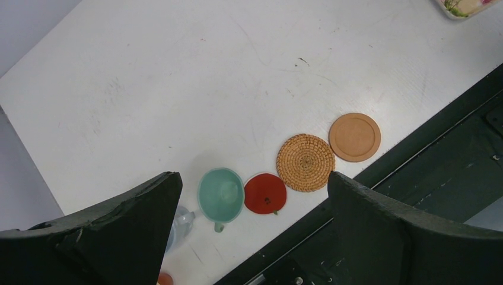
**Does pushing the gripper 20 centimeters ahead make its fingertips undershoot the mint green cup?
Options: Yes | No**
No

**Should the robot move its gripper left or right to get away from the red coaster seen at (x=264, y=187)?
Options: left | right**
left

**Which horizontal way, in image terms, does the tan round coaster seen at (x=306, y=158) need to be moved to align with the gripper?
Options: right | left**
left

**The mint green cup right of jaws?
Options: Yes | No**
No

